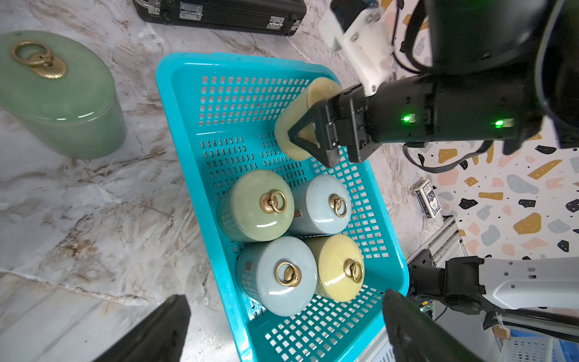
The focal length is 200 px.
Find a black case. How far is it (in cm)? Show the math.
Pixel: (270, 17)
Edge pixels: (141, 17), (303, 17)
Span in pixels = 303 - 141 = 162 px
Actual span ≈ 28.5 cm
Depth = focal length * actual span / span in pixels = 200 * 28.5 / 162 = 35.2 cm
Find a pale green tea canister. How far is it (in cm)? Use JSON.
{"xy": [57, 83], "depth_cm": 16.3}
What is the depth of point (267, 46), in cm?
40.8
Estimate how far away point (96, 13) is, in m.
0.269
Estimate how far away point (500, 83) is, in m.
0.127
